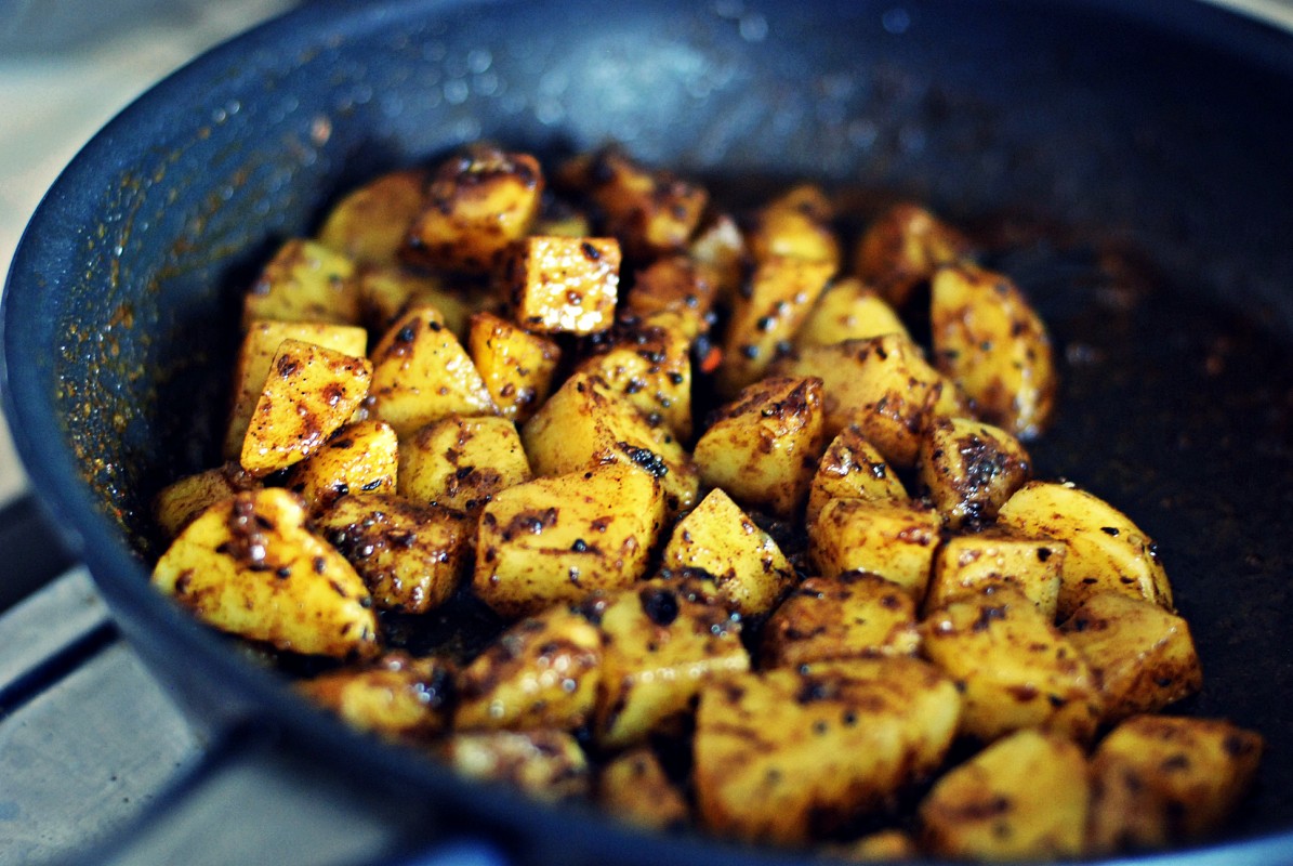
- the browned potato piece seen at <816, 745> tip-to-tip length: 0.04 m
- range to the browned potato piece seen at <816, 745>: 0.24 m
